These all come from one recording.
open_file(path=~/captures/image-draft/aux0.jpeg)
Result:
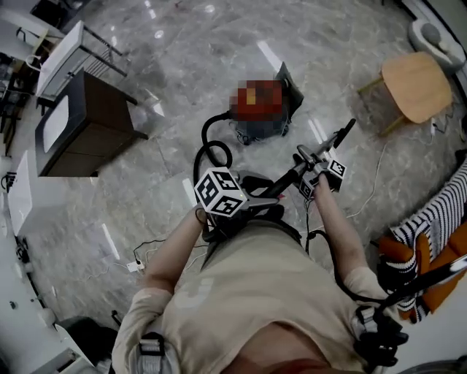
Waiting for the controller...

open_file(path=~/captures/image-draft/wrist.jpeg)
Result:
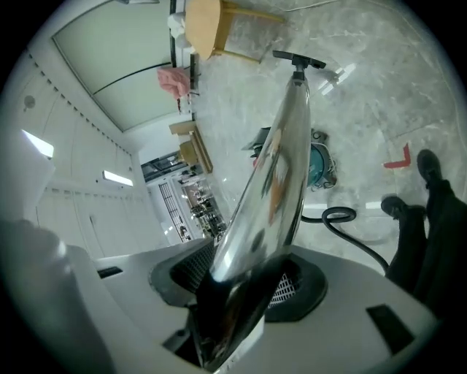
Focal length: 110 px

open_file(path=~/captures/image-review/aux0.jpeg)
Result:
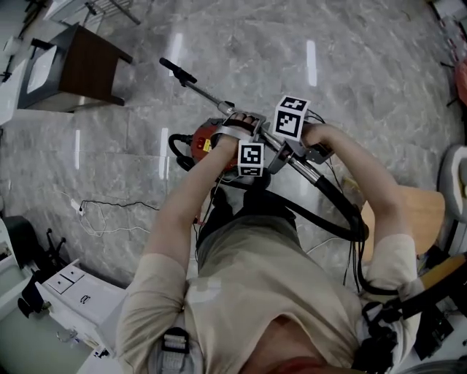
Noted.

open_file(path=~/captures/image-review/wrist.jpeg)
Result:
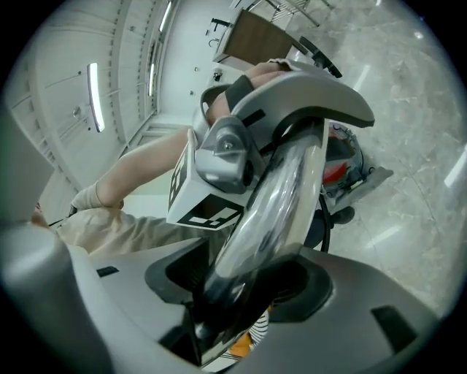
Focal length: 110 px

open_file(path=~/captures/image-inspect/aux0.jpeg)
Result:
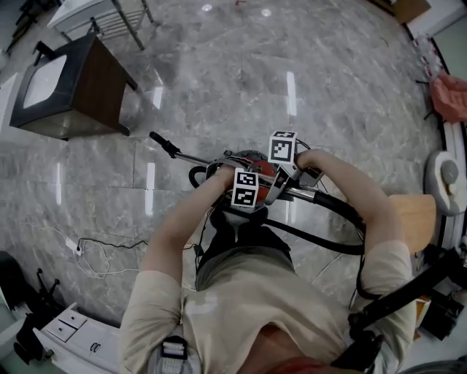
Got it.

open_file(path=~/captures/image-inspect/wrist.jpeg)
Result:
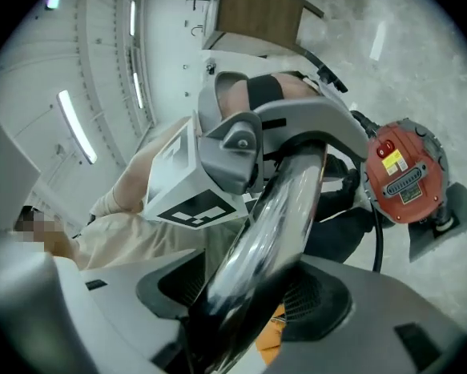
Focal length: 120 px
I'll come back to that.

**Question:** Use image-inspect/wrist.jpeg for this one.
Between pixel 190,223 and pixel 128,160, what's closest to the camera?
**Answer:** pixel 190,223

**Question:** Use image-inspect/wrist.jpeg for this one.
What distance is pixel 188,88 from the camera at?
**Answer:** around 4.03 metres

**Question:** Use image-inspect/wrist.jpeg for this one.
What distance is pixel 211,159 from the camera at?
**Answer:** around 0.09 metres

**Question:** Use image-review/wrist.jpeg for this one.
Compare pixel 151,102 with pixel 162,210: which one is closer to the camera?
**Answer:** pixel 162,210

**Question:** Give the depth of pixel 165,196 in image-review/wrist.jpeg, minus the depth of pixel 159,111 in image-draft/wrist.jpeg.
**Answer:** -0.68 metres

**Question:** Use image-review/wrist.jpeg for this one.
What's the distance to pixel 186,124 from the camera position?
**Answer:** around 3.93 metres

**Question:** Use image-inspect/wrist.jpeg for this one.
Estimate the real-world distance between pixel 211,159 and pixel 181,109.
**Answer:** around 5.99 metres

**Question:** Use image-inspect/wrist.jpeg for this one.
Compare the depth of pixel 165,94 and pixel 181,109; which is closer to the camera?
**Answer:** pixel 165,94

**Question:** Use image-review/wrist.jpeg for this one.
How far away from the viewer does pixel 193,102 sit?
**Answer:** around 4.34 metres

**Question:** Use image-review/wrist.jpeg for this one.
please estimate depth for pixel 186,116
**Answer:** around 4.43 metres

